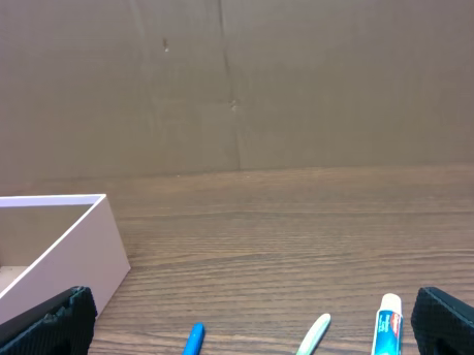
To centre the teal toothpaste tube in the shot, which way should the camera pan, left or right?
Right.
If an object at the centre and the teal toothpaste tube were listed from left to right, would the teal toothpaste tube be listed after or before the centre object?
After.
